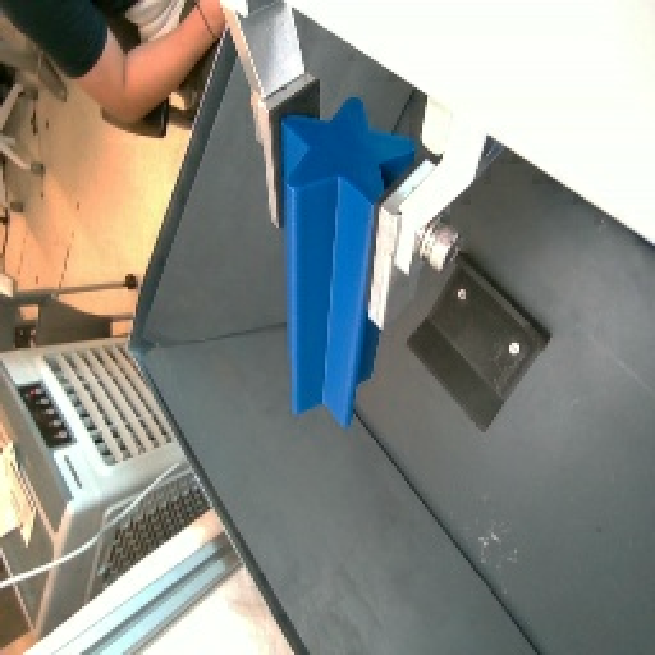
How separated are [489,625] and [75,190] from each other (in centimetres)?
260.6

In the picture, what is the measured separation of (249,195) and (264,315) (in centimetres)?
14.3

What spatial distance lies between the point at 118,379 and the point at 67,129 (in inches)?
68.03

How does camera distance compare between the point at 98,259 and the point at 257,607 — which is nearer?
the point at 257,607

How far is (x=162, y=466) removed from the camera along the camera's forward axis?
3.430ft

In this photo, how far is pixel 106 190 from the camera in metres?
2.134

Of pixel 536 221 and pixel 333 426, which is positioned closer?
pixel 536 221

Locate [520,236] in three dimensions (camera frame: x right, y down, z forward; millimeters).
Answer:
(230, -78, 456)

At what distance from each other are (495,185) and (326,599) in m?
0.425

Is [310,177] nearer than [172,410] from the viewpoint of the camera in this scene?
Yes

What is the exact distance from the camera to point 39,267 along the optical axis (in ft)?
8.610

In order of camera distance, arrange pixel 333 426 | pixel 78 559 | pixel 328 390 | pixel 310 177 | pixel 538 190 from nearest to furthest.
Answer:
pixel 310 177 → pixel 328 390 → pixel 538 190 → pixel 333 426 → pixel 78 559

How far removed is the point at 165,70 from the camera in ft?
2.634

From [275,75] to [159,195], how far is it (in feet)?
6.373

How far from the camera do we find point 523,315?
0.416 m

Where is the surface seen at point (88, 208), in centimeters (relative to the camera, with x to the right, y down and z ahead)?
(-131.3, -50.5, 224.4)

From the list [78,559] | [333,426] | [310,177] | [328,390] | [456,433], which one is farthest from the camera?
[78,559]

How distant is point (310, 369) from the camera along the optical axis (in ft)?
0.551

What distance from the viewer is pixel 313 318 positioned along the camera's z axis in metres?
0.151

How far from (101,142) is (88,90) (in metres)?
1.575

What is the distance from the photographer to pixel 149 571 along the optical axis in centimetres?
51.0

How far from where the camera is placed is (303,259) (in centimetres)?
13.2

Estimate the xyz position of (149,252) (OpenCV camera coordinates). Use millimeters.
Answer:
(-836, -277, 1953)
